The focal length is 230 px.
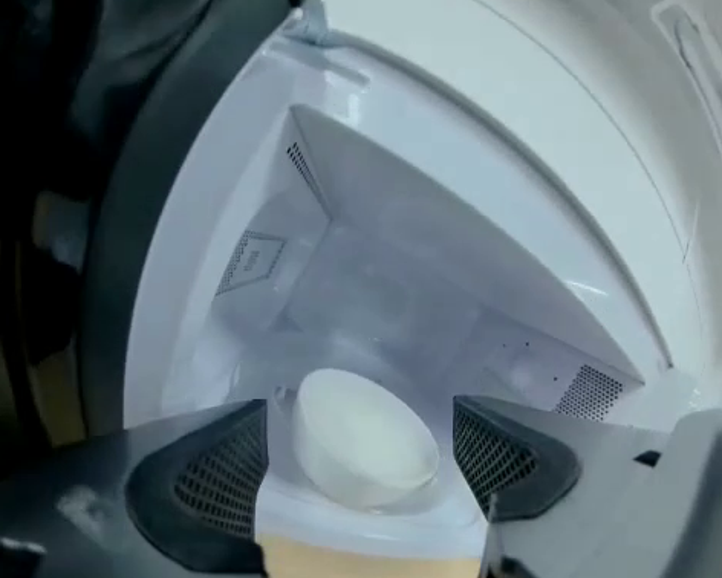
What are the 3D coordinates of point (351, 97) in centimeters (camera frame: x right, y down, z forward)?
(-0.3, -5.9, 5.9)

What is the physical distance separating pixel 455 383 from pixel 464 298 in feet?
0.424

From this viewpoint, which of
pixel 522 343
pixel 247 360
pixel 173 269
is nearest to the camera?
pixel 173 269

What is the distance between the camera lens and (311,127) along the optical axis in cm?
7.1

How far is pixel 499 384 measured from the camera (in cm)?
24.4

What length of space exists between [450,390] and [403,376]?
0.075 meters

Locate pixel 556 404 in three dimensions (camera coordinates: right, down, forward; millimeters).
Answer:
(182, 109, 164)

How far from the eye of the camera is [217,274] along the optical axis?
0.077 m

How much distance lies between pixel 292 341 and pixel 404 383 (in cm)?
17.6

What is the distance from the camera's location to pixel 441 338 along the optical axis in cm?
35.0

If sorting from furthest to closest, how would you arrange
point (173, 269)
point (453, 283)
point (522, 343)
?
point (453, 283), point (522, 343), point (173, 269)

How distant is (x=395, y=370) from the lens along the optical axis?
1.140ft

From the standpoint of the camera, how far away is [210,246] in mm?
66

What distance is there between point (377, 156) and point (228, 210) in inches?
2.06

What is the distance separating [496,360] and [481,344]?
43 millimetres

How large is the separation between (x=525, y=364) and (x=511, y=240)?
0.221m

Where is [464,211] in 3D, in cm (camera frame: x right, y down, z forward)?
(3.8, -2.8, 7.8)

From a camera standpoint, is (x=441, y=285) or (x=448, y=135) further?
(x=441, y=285)

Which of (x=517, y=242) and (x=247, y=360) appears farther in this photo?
(x=247, y=360)

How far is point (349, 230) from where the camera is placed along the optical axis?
0.314 metres

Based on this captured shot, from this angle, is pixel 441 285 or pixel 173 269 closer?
pixel 173 269

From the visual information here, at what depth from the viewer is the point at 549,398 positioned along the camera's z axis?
174 millimetres

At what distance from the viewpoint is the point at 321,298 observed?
33.0 centimetres
